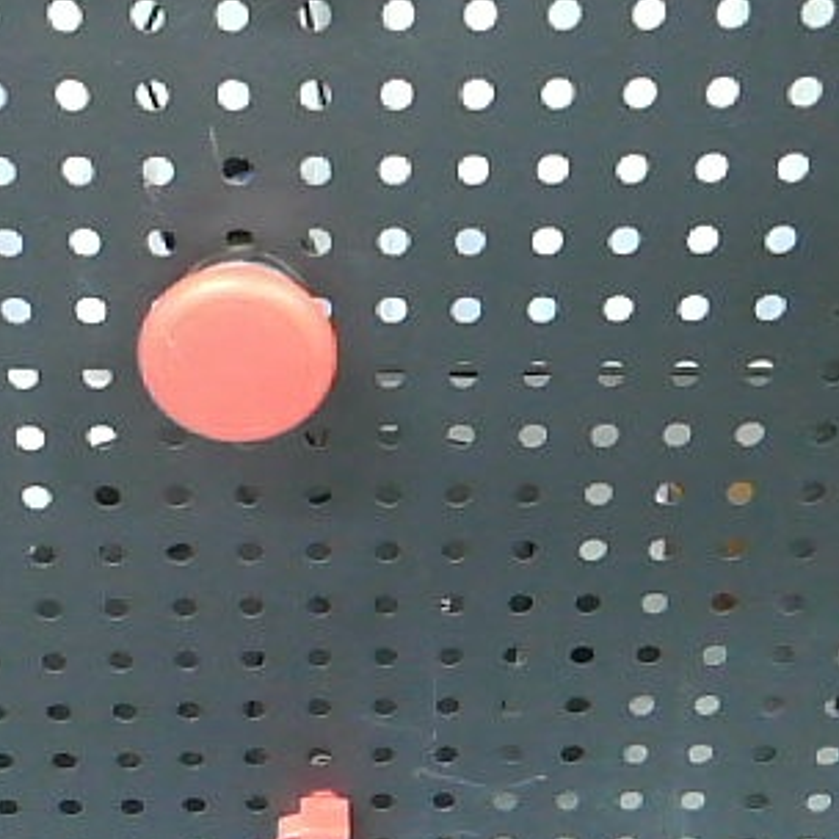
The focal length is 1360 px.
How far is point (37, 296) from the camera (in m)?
0.282
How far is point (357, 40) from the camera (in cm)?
25.9
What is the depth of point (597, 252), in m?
0.278
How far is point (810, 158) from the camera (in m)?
0.271
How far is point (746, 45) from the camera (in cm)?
26.0
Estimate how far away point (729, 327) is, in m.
0.286
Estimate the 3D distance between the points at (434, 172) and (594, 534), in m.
0.096
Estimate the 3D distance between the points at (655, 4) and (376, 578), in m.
0.144
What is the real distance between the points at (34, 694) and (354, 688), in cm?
7.8
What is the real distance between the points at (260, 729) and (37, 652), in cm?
5.9
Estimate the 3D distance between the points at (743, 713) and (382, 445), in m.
0.121
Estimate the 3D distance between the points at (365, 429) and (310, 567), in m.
0.040
